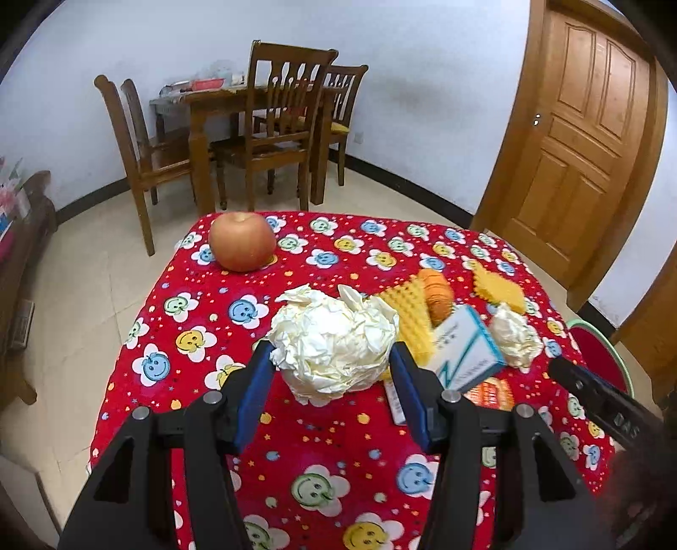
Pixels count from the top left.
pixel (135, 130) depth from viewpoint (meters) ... 1.147
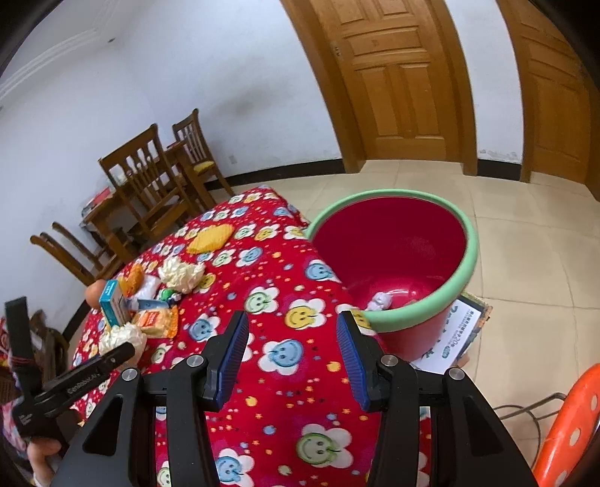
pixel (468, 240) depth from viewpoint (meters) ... 0.209
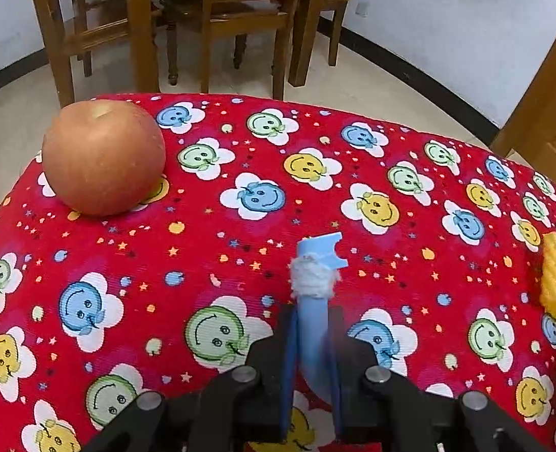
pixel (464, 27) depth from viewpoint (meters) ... 1.121
